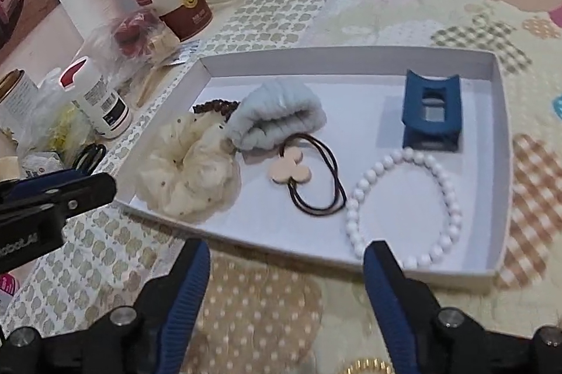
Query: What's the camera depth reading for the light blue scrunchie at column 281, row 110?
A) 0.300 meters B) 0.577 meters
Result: A)
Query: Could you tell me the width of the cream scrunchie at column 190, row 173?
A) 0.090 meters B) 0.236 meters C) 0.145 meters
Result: A)
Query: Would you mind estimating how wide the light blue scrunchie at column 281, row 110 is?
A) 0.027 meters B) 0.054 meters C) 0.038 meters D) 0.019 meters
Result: B)
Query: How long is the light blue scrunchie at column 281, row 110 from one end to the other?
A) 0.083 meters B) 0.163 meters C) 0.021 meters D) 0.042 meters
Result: A)
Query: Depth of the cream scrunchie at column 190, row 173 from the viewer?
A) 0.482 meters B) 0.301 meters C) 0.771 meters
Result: B)
